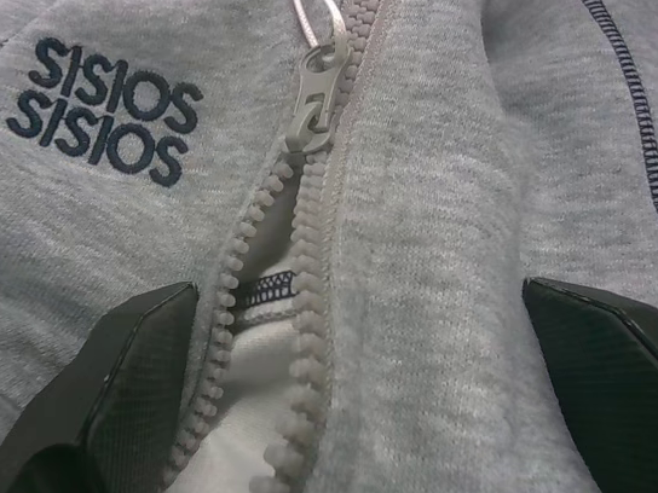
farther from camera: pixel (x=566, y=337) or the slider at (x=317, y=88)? slider at (x=317, y=88)
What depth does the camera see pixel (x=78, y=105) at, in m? 0.111
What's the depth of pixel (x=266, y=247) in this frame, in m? 0.098
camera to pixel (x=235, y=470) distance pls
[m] 0.075
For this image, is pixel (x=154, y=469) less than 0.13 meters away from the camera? yes
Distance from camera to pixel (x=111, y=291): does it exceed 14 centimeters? no
